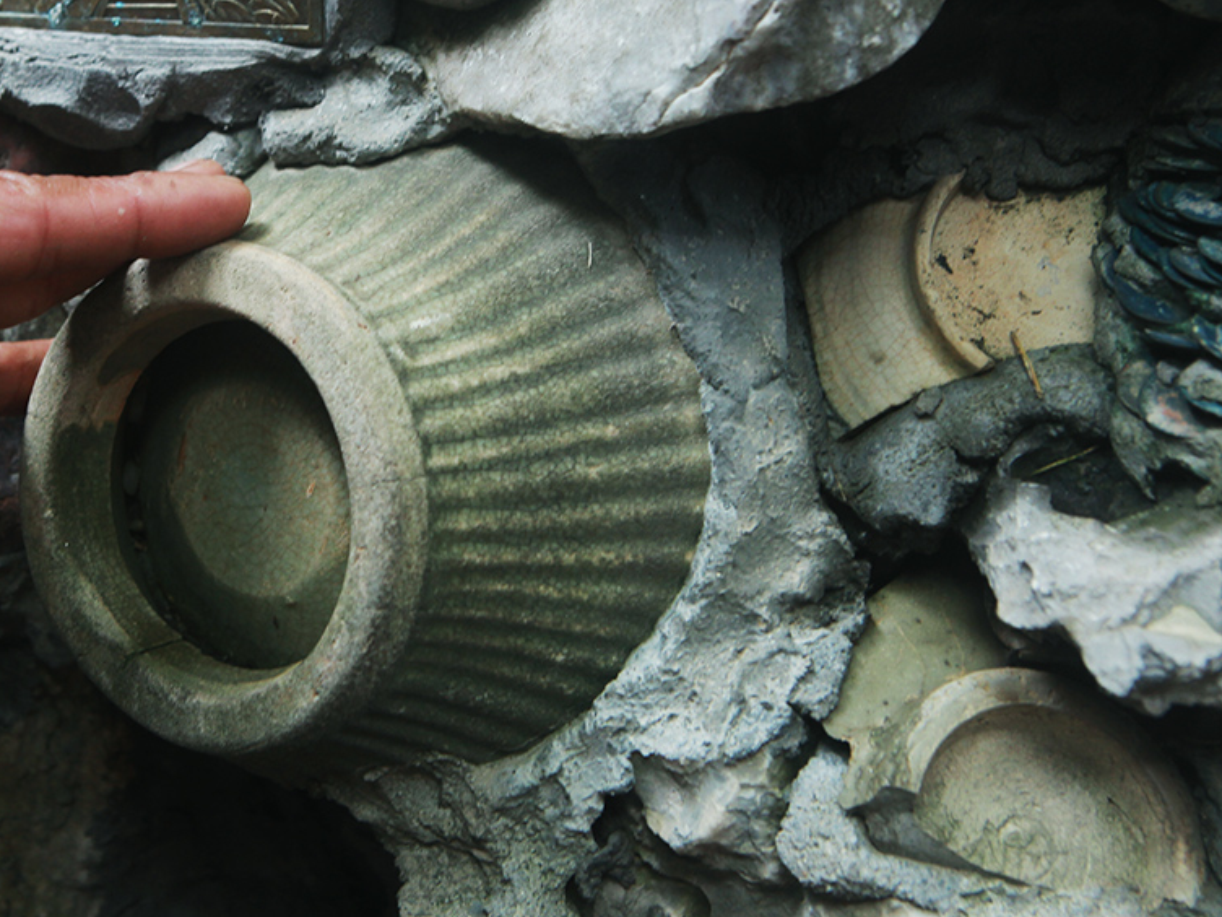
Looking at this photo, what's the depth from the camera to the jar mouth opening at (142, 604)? 33.7cm
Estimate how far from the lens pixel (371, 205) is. 33.9cm
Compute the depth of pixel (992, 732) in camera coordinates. 31.6cm
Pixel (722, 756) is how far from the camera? 32.4cm
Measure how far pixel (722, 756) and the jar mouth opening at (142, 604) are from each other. 10.8cm
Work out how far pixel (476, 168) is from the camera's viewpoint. 34.3cm
